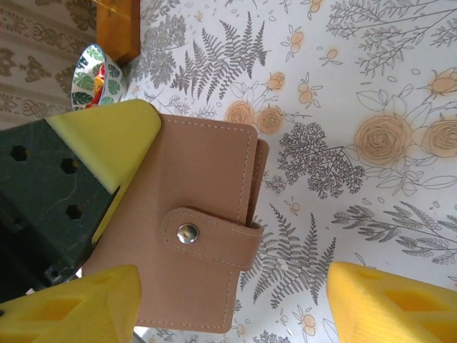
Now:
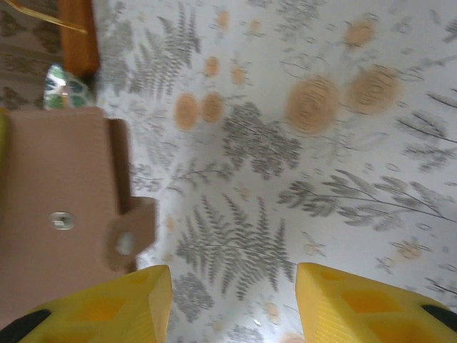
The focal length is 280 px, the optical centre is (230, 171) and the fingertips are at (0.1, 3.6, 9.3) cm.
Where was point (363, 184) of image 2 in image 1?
[426, 219]
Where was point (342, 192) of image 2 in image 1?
[403, 223]
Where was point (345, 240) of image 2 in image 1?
[400, 267]
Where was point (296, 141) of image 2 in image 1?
[361, 168]
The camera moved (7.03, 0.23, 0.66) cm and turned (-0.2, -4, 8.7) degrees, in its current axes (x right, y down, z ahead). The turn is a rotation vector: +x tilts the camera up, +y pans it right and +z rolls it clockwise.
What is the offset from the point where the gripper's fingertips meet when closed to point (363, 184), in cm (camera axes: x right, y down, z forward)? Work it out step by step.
Same point in image 1: (426, 219)
Lens distortion: small
With the camera's turn undone = (426, 219) rotated by (0.2, 4, -8.7) degrees = (462, 187)
Parallax in x = 462 - 363 = 99 px
Pixels from centre = 462 - 230 = 232 px
Depth = (focal length * move right - pixels from centre * move ahead) / parallax = (280 * 7.03 - 232 * 0.66) / 99 = (1968.4 - 153.12) / 99 = 1815.28 / 99 = 18.3 cm
Right of the camera = (x - centre x) * depth / focal length = (363 - 230) * 18.3 / 280 = 8.7 cm
Down from the camera = (y - centre y) * depth / focal length = (184 - 171) * 18.3 / 280 = 0.8 cm
From the fingertips = (right, down, depth) - fingertips = (8.7, 0.8, 18.3) - (0.1, 3.6, 9.3) = (8.6, -2.8, 9.0) cm
Between the fingers? no
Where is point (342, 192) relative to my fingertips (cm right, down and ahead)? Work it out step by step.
Same point in image 1: (403, 223)
Lens distortion: small
With the camera's turn undone = (403, 223) rotated by (0.2, 4, -8.7) degrees = (437, 195)
Parallax in x = 437 - 342 = 95 px
Pixels from centre = 437 - 230 = 207 px
Depth = (focal length * move right - pixels from centre * move ahead) / parallax = (280 * 7.03 - 207 * 0.66) / 95 = (1968.4 - 136.62) / 95 = 1831.78 / 95 = 19.3 cm
Right of the camera = (x - centre x) * depth / focal length = (342 - 230) * 19.3 / 280 = 7.7 cm
Down from the camera = (y - centre y) * depth / focal length = (192 - 171) * 19.3 / 280 = 1.4 cm
From the fingertips = (right, down, depth) - fingertips = (7.7, 1.4, 19.3) - (0.1, 3.6, 9.3) = (7.6, -2.2, 10.0) cm
Between the fingers? no
